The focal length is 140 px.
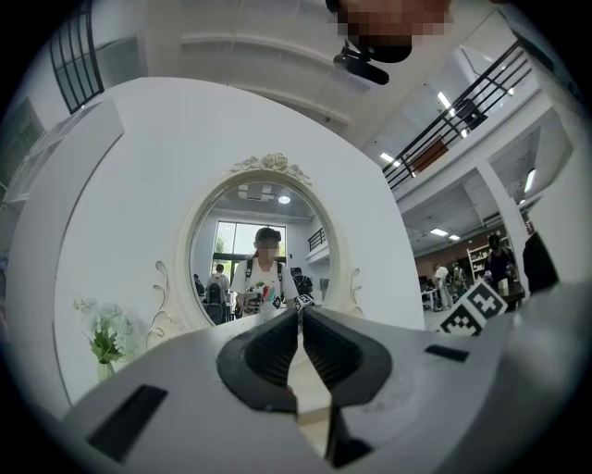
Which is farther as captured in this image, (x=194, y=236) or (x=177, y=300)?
(x=194, y=236)

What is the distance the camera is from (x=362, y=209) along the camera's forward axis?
64.3 centimetres

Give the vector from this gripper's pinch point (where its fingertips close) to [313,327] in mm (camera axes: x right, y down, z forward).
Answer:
(3, 9, -23)

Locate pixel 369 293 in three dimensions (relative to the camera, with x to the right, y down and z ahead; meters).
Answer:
(0.272, 0.209, 0.475)

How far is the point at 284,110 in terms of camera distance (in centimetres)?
83.2

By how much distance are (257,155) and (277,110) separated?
2.260ft

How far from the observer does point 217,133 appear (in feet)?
1.70

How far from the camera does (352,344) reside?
54 millimetres

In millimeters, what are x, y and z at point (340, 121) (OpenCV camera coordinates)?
(1227, -3333, 3194)

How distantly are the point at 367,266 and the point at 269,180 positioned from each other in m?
0.52

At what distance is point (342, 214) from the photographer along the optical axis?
57.1 centimetres

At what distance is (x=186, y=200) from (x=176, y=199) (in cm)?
4.2

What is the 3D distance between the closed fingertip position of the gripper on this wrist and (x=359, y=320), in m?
0.05

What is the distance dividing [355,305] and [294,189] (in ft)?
1.58

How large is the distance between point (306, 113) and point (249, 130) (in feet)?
12.89

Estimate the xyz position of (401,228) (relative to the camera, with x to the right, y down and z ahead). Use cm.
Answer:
(65.9, -6.3, 76.1)

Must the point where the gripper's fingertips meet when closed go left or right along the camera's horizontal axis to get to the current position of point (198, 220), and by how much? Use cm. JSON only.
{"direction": "left", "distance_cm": 31.0}

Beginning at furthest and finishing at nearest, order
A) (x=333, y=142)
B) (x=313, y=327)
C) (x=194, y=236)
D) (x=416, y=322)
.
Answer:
1. (x=333, y=142)
2. (x=416, y=322)
3. (x=194, y=236)
4. (x=313, y=327)

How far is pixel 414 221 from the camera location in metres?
2.45

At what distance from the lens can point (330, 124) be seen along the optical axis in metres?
3.33

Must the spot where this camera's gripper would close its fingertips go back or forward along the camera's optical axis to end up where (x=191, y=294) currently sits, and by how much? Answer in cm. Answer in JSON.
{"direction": "forward", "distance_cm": 18.1}

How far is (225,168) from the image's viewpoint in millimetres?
445

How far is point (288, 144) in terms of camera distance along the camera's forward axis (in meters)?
0.63

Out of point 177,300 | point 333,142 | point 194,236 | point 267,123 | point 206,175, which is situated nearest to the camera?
point 177,300

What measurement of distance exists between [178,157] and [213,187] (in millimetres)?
256

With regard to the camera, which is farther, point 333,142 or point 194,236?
point 333,142

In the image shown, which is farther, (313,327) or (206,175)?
(206,175)
